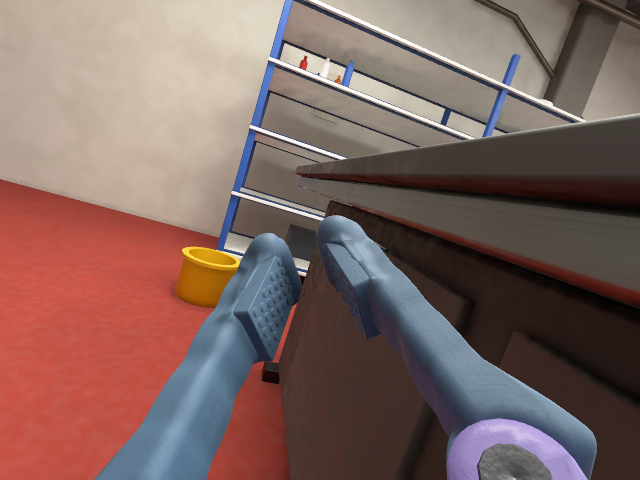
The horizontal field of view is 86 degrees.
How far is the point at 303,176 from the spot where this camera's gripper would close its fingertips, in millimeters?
1388

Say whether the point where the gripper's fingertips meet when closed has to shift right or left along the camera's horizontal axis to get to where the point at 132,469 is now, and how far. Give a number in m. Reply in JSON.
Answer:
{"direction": "left", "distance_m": 0.032}

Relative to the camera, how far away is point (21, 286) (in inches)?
66.29

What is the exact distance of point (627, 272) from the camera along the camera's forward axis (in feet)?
0.55

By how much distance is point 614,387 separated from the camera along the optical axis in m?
0.28

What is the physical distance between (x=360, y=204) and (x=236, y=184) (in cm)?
229.3

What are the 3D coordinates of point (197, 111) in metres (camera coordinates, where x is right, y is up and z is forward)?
(-1.354, 1.421, 3.796)

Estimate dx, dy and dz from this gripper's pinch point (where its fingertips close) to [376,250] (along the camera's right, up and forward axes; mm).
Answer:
(23, 3, -27)

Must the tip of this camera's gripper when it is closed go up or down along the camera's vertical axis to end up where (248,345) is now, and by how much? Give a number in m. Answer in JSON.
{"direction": "down", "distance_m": 0.025}

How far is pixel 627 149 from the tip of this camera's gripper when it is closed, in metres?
0.15

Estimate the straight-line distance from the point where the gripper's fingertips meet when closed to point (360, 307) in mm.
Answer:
42

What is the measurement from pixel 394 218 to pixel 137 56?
418.5 centimetres

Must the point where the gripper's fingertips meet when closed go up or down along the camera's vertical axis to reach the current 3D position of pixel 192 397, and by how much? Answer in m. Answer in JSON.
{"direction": "down", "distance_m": 0.030}

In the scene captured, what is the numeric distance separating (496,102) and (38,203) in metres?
4.23

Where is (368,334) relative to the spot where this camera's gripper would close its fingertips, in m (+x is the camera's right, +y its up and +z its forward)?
(0.019, -0.022, -0.032)

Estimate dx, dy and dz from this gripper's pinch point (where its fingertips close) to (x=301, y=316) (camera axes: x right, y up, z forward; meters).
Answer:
(-0.071, -0.306, 1.265)

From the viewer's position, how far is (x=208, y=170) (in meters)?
3.93

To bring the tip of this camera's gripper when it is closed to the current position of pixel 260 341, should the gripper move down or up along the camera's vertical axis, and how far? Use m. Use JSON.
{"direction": "down", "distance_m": 0.024}

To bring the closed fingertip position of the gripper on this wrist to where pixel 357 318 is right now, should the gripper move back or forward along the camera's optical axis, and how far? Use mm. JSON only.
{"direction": "back", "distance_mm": 33}

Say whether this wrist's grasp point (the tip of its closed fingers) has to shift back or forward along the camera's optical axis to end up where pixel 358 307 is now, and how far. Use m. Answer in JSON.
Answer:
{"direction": "back", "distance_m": 0.037}
